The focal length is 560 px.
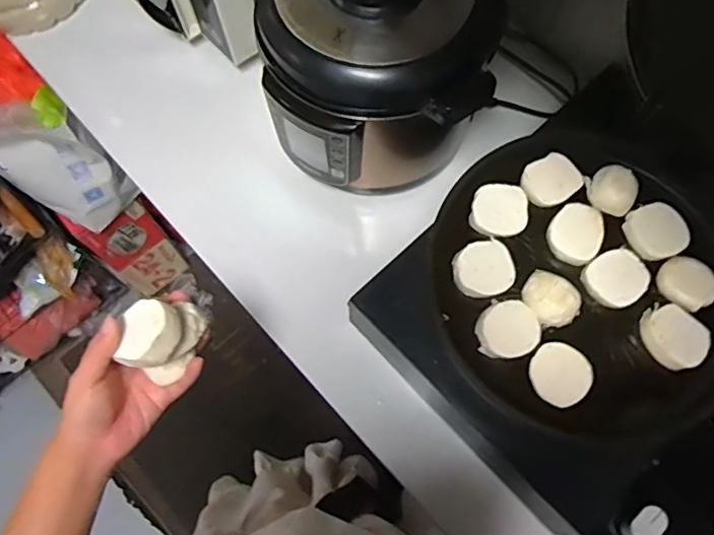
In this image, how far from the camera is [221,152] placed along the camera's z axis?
2.892 ft

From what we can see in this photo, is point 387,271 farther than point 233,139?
No

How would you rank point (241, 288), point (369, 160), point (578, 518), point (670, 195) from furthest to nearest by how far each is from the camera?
point (241, 288) → point (369, 160) → point (670, 195) → point (578, 518)

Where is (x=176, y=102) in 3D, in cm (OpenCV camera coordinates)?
(-27.8, -25.4, 87.8)

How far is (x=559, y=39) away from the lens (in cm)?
76.6

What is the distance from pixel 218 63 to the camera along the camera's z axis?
2.873 feet

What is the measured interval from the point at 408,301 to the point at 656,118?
33.7cm

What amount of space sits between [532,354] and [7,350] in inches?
50.85

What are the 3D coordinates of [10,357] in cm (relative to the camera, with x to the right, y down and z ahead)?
(-83.8, 21.9, 137.7)

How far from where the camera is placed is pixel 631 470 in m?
0.56

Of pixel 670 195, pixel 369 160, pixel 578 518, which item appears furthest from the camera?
pixel 369 160

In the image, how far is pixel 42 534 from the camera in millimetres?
422

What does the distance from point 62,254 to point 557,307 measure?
1.06 m

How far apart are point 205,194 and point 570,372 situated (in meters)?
0.59

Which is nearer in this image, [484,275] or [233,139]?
[484,275]

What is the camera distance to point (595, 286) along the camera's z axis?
23.34 inches

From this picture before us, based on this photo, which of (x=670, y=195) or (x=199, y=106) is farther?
(x=199, y=106)

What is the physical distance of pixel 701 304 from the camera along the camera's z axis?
1.888 feet

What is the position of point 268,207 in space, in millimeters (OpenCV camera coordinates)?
(-137, -93, 880)

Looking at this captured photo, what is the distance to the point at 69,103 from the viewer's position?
0.91m

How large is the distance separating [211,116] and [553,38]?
0.51 metres

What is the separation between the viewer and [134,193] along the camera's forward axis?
1150 millimetres

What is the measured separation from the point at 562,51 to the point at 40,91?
820mm
